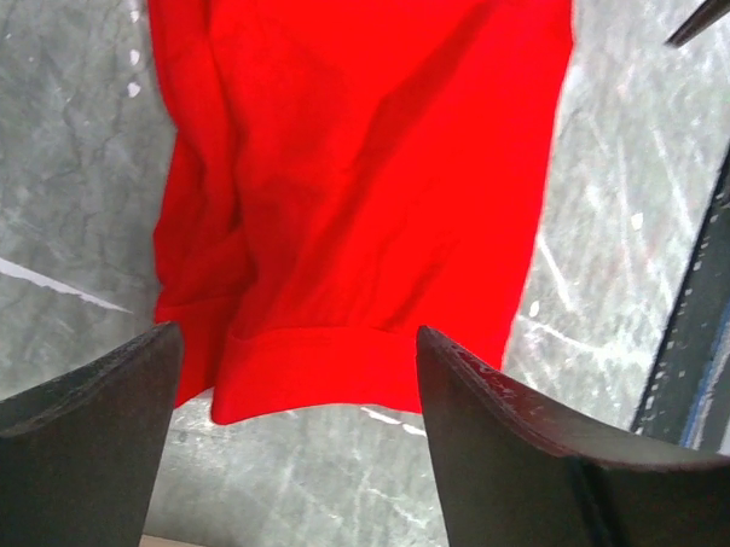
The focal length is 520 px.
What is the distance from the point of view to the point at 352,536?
0.784ft

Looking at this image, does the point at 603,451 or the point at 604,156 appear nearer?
the point at 603,451

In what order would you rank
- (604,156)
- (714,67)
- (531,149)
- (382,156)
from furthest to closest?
(714,67) > (604,156) > (531,149) > (382,156)

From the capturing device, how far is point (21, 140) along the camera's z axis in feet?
0.496

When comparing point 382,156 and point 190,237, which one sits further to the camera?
point 382,156

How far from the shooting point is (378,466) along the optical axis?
0.800ft

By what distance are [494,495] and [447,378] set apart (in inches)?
1.27

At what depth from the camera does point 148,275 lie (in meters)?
0.176

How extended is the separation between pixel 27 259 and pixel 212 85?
0.082 meters

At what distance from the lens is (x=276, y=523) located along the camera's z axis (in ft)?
0.705

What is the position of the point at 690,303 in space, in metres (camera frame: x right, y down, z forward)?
(0.232, 0.022, 0.392)

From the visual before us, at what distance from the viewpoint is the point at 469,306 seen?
252 millimetres

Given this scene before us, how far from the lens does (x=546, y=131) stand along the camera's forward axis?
0.876ft

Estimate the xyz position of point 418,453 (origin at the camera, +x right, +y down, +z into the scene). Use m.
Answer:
(0.026, 0.088, 0.257)

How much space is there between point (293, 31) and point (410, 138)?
6.4 cm

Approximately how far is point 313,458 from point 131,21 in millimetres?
182

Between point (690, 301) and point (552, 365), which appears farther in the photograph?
point (690, 301)

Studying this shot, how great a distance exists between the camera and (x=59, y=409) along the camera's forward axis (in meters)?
0.080

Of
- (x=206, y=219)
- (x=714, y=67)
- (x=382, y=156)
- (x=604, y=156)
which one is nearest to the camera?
(x=206, y=219)

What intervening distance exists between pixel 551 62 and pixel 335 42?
121mm

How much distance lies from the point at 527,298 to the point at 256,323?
0.163 m

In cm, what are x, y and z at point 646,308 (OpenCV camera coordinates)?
(18.5, 2.3, 36.0)

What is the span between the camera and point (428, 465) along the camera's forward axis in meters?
0.262
